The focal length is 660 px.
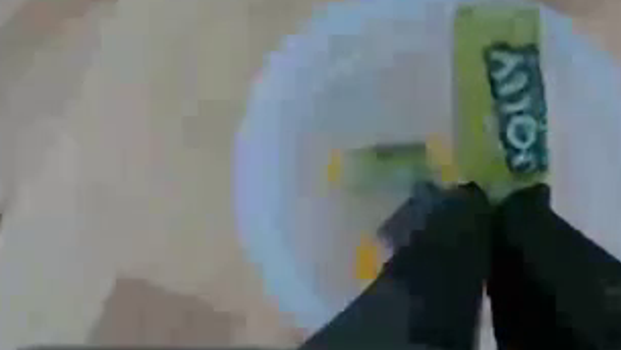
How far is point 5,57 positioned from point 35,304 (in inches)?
3.34

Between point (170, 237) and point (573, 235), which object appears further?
point (170, 237)

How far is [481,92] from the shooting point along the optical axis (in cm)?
11.0

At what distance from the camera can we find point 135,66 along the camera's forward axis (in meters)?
0.243

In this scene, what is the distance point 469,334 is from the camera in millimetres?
63

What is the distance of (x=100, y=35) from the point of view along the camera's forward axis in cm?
24.7

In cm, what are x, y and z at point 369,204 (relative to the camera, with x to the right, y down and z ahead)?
(2.0, 1.0, 22.2)

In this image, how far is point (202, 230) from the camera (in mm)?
224

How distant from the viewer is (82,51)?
24.4 centimetres

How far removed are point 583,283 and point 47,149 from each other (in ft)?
0.648

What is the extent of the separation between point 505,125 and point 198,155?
143 mm

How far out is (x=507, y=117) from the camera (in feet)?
0.352

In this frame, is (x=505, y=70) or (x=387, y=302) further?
(x=505, y=70)

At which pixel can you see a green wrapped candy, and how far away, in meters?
(501, 106), 0.108 meters

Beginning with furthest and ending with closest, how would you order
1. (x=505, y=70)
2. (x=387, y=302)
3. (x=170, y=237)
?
(x=170, y=237)
(x=505, y=70)
(x=387, y=302)

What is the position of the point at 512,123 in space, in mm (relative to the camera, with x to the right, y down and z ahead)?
(34, -9, 107)

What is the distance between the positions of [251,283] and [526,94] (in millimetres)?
132

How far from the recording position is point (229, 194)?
22.9 cm
